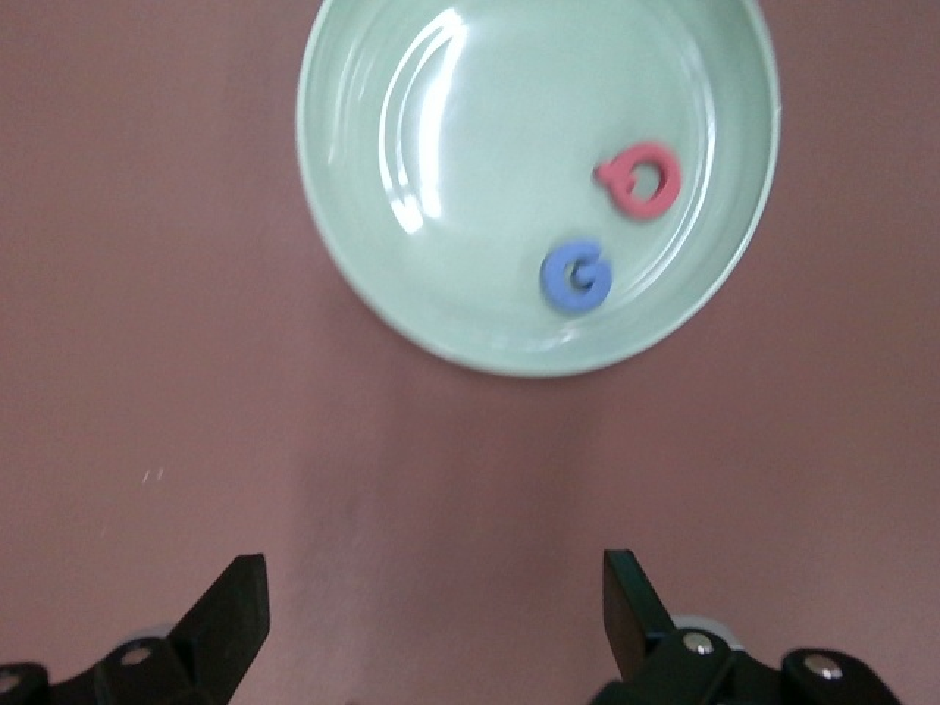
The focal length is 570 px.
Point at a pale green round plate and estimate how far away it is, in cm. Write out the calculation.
Position in the image: (538, 188)
Endpoints: (304, 188), (768, 188)
Size in pixels = 768 - 304 = 464 px
Physical size ≈ 19.3 cm
Depth = focal length * physical size / size in pixels = 570 * 19.3 / 464 = 23.7 cm
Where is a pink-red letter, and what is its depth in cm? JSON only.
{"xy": [642, 179], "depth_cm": 25.6}
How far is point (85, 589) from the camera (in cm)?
27.6
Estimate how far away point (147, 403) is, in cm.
26.3
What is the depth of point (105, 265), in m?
0.251
